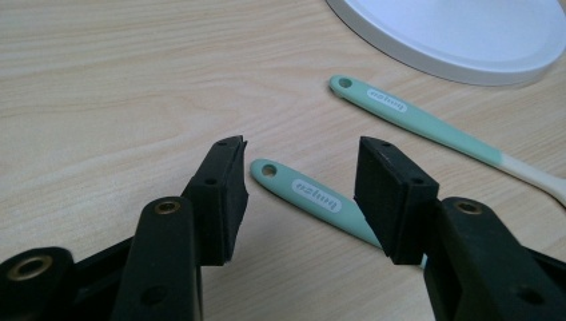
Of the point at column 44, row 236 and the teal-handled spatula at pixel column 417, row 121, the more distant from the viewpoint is the teal-handled spatula at pixel column 417, row 121.
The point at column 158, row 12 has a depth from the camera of 18.5 centimetres.
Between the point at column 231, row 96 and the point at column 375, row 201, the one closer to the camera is the point at column 375, row 201.
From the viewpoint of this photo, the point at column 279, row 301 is 11.6 centimetres away.
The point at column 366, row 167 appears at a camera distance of 10.0 centimetres.
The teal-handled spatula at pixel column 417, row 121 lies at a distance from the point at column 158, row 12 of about 17.3 centimetres.
